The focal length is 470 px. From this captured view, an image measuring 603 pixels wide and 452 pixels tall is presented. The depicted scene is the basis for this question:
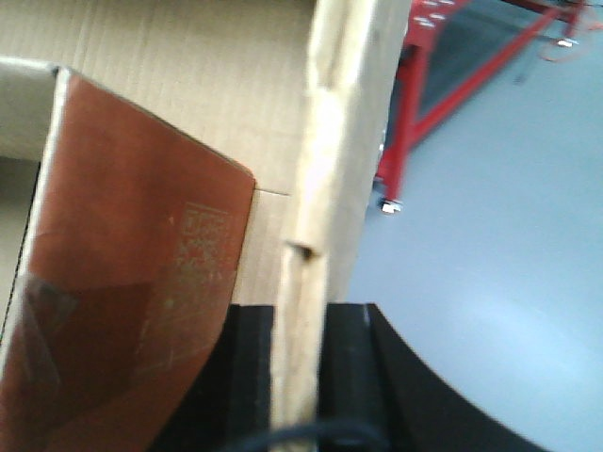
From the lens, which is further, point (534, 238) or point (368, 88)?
point (534, 238)

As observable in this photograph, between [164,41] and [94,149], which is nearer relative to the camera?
[94,149]

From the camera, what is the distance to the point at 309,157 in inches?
3.55

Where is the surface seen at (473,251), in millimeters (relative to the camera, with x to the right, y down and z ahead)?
(398, 96, 1080)

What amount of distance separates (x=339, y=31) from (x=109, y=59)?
24.3 centimetres

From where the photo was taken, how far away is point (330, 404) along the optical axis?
3.25 inches

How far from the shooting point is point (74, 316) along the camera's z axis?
14.4 centimetres

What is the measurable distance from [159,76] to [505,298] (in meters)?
1.008

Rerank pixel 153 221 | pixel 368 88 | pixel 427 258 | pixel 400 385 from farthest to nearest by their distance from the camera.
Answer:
pixel 427 258, pixel 153 221, pixel 368 88, pixel 400 385

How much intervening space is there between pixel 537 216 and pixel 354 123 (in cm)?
112.3

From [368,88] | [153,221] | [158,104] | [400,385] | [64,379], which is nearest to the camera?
[400,385]

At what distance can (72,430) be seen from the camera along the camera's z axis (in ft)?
0.515

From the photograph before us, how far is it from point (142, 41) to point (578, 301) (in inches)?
44.23

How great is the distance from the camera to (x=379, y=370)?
8.8 centimetres

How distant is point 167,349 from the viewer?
219 millimetres

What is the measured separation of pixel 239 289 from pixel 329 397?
0.662 feet

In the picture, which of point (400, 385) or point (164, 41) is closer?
point (400, 385)

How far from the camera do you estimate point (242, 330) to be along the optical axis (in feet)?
0.320

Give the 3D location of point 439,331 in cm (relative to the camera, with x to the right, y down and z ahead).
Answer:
(31.8, 28.1, 107.8)

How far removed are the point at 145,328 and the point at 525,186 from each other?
1074 millimetres

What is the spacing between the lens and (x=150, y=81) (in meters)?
0.289

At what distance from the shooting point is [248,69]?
0.921 feet

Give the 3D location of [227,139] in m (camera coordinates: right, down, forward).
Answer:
(-0.045, -0.043, 0.282)
